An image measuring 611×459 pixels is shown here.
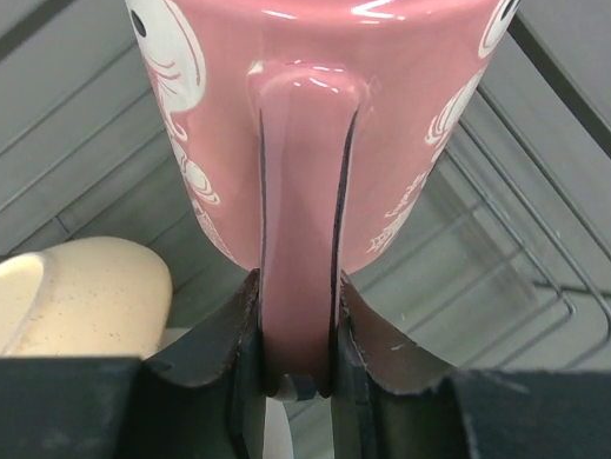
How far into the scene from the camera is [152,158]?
0.27 m

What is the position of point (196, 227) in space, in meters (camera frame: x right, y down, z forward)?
(-0.063, -0.001, 0.263)

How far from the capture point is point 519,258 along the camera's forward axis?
25.3 cm

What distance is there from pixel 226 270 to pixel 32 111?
15.2cm

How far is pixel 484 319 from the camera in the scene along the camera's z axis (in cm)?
25.4

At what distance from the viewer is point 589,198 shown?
0.822 feet

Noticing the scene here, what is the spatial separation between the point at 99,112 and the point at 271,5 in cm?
23.7

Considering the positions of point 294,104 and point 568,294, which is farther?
point 568,294

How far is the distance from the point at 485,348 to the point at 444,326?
25 millimetres

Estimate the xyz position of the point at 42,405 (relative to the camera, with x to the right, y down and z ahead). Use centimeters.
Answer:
(-1.9, 1.3, 3.2)

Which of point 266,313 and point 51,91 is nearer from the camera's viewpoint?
point 266,313

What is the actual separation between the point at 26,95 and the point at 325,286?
263mm

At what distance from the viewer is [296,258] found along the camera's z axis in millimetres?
90

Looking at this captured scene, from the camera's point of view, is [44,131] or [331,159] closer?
[331,159]

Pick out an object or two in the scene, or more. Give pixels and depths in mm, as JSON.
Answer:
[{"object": "mug", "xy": [326, 78], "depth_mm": 70}, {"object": "cream plate", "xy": [44, 300], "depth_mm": 151}]

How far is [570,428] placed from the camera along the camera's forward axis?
0.03 meters

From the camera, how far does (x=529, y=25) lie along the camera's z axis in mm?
251

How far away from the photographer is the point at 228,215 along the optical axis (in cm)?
12.1
